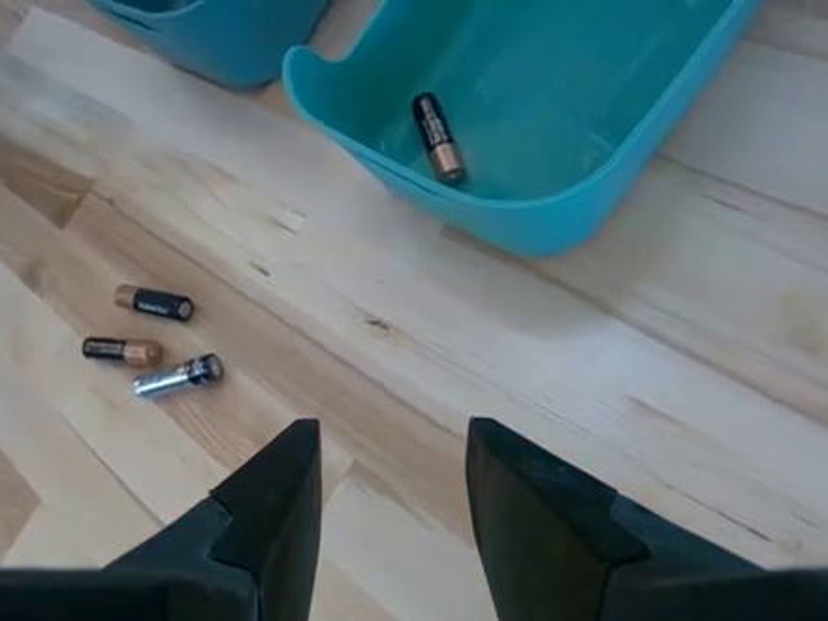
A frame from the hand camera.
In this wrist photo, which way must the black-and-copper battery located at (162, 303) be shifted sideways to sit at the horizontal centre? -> right
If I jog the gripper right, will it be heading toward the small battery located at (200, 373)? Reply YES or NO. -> NO
